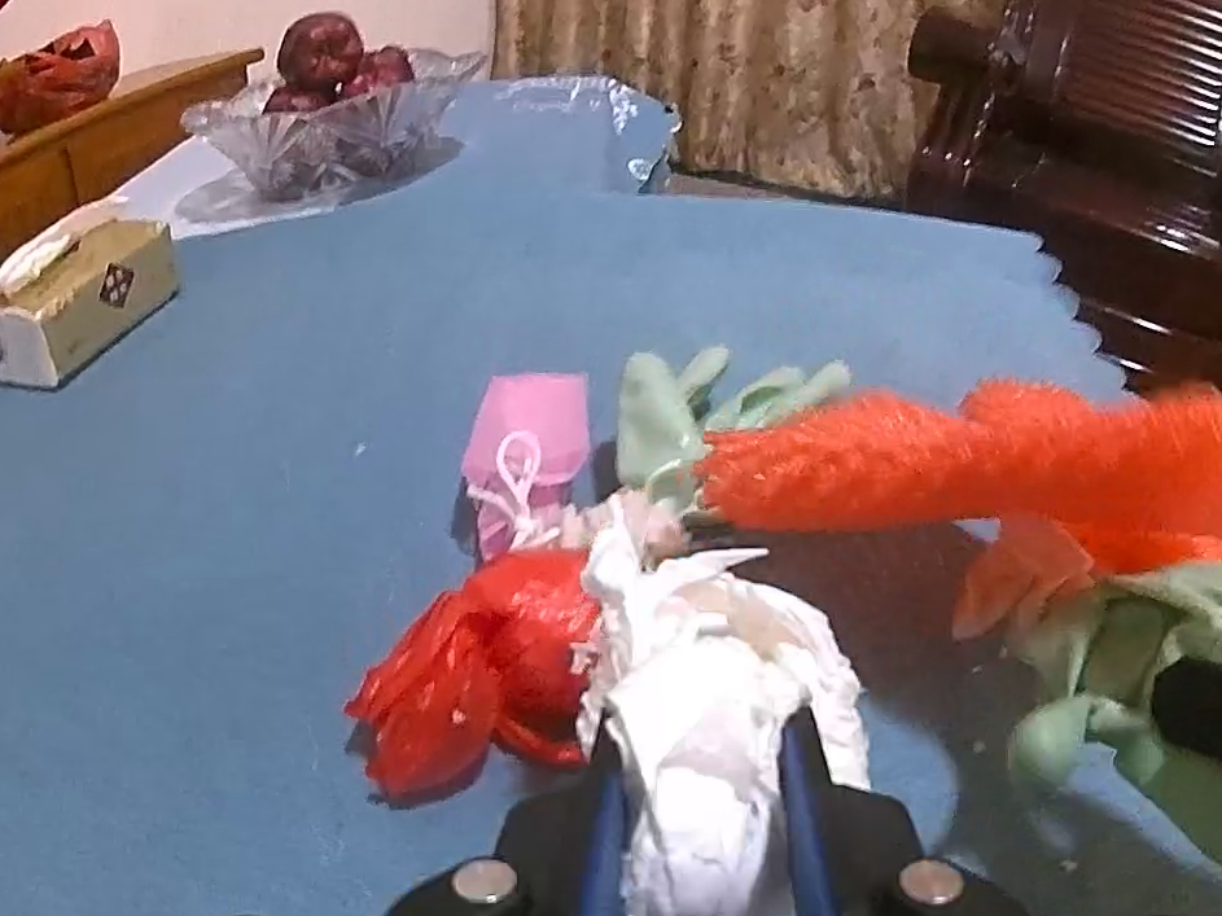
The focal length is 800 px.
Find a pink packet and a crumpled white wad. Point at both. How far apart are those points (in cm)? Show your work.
Pink packet: pixel (529, 456), depth ~ 25.6 cm
Crumpled white wad: pixel (717, 730), depth ~ 10.6 cm
Offset across the image ~ 8.0 cm
Depth offset = 25.6 - 10.6 = 15.0 cm
Straight-line distance = sqrt(offset across the image**2 + depth offset**2) = sqrt(8.0**2 + 15.0**2) = 17.0 cm
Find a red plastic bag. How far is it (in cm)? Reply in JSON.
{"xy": [484, 662], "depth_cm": 19.1}
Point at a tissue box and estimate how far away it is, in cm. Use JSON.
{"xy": [77, 299], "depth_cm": 33.2}
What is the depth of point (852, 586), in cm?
25.9
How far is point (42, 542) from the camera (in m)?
0.253
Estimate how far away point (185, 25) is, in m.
1.189
